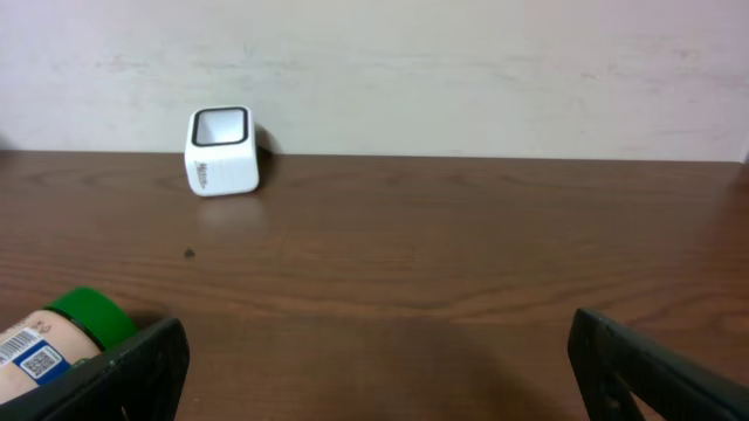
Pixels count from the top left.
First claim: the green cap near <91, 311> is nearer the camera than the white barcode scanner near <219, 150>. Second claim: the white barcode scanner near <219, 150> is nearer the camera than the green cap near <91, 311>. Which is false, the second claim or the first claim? The second claim
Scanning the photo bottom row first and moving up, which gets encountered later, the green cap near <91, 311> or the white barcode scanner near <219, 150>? The white barcode scanner
